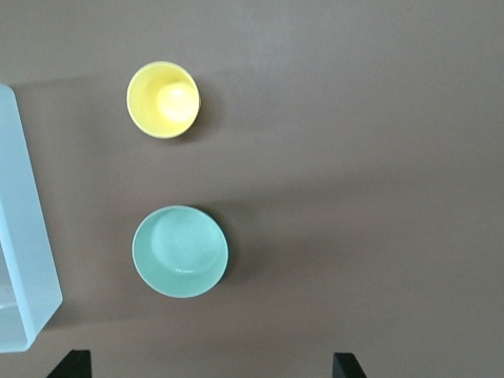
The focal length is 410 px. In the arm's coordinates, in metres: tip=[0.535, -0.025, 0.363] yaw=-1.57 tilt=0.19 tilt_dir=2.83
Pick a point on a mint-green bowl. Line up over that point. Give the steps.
Mint-green bowl: at (179, 247)
Where the gripper would land: (248, 176)
Offset right in the image: about -0.094 m
Offset up in the image: about -0.098 m
Image right, in the arm's axes = (cos(yaw), sin(yaw)) = (cos(-1.57), sin(-1.57)) = (0.001, -1.000)
Image up, in the arm's axes = (-sin(yaw), cos(yaw)) = (1.000, 0.001)
Move = offset right * image right + offset up * image up = -0.094 * (0.001, -1.000) + (-0.098) * (1.000, 0.001) = (-0.098, 0.094) m
Goal = tip + move = (0.535, -0.025) + (-0.098, 0.094) = (0.437, 0.069) m
Length of the move = sqrt((-0.098)^2 + 0.094^2) = 0.136 m
Lined up before moving (within 0.02 m)? 0.136 >= 0.02, so no
